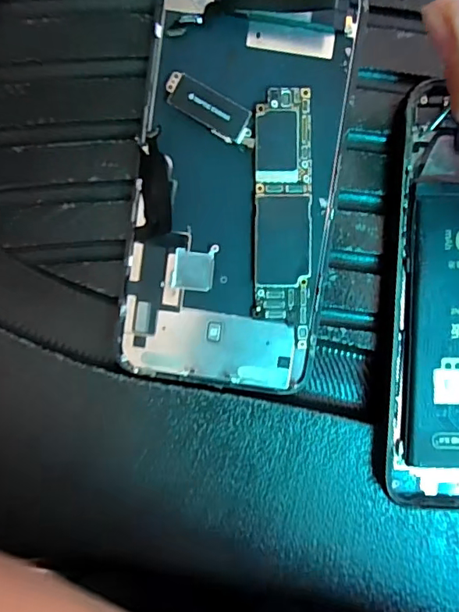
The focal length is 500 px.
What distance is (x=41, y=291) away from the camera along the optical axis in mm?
190

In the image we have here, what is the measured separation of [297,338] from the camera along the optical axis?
18.4 cm

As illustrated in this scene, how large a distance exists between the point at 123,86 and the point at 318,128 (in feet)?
0.236

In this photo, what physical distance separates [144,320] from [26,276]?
0.047m

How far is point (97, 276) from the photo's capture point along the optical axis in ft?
0.619

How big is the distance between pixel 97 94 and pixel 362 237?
0.359ft

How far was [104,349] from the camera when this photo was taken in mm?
187

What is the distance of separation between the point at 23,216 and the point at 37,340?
1.80 inches

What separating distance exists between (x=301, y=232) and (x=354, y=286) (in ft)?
0.095

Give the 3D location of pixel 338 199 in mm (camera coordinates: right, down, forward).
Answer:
(40, -39, 184)

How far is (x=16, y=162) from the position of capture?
187 mm

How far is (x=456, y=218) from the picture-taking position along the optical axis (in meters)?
0.177

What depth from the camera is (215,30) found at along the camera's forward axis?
0.178 metres

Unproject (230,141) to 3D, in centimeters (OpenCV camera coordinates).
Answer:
(0.0, -5.8, 17.9)

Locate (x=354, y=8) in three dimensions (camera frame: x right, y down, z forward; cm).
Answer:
(4.3, -10.3, 17.6)

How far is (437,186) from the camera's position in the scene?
17.7 cm

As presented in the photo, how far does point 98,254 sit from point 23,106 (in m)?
0.059

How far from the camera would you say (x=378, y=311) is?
18.6cm
